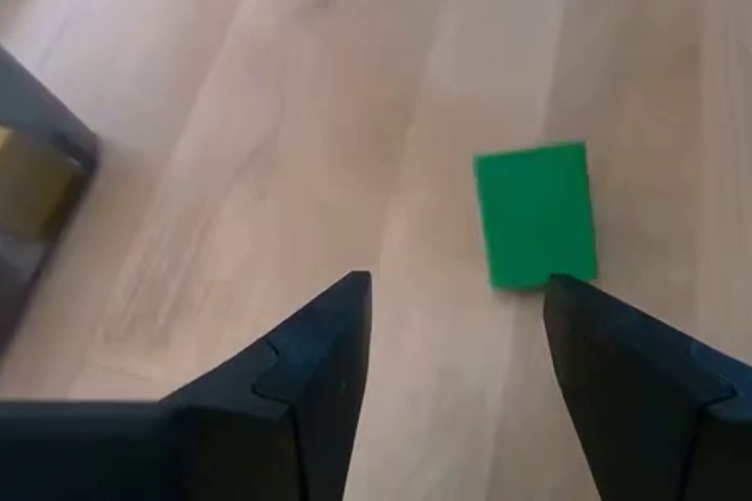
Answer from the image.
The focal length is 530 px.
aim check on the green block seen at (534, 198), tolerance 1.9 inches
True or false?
True.

